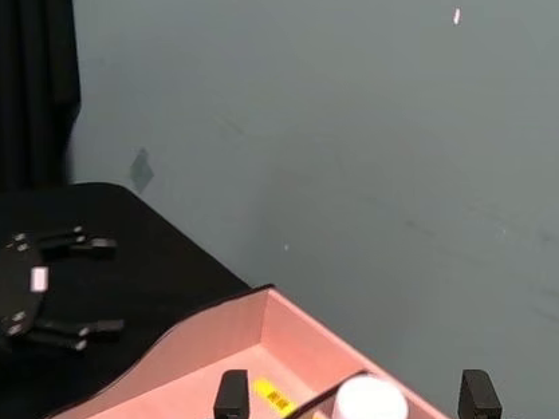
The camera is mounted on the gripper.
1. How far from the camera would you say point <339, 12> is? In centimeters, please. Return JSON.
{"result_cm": 50.5}
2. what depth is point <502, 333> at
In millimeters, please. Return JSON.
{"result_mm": 427}
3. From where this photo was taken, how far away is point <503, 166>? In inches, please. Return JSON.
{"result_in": 15.9}
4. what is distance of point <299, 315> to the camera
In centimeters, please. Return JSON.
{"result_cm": 39.7}
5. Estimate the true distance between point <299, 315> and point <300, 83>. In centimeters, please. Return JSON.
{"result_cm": 26.8}
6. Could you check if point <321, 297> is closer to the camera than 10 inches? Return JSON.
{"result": false}
